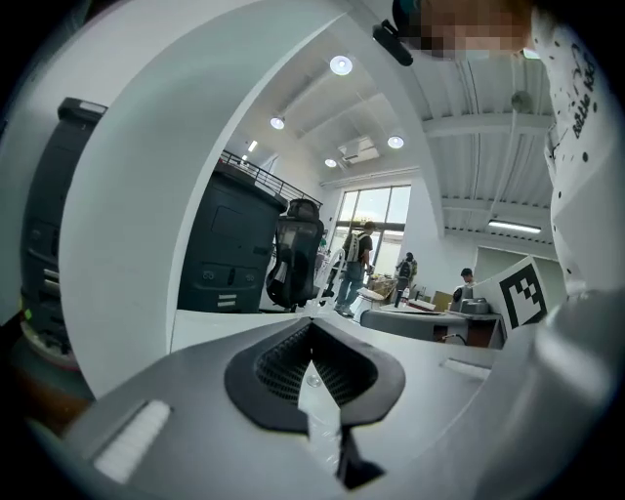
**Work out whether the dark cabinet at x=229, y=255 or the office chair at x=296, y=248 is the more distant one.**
The office chair is the farther one.

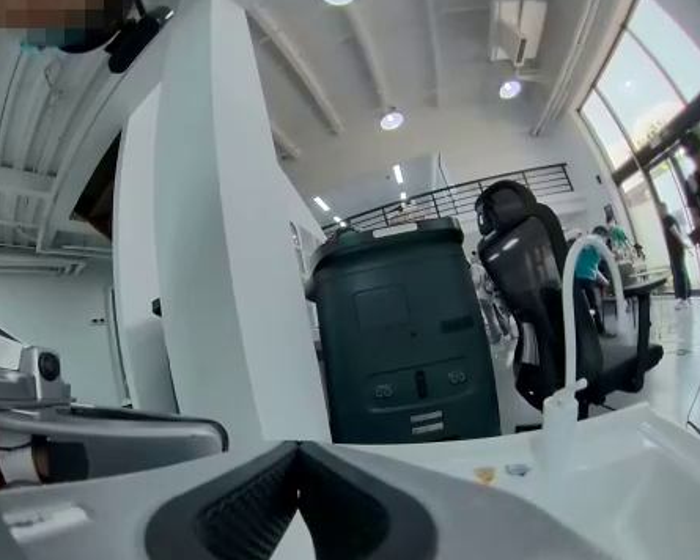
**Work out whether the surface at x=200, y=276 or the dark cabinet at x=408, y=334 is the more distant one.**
The dark cabinet at x=408, y=334 is the farther one.

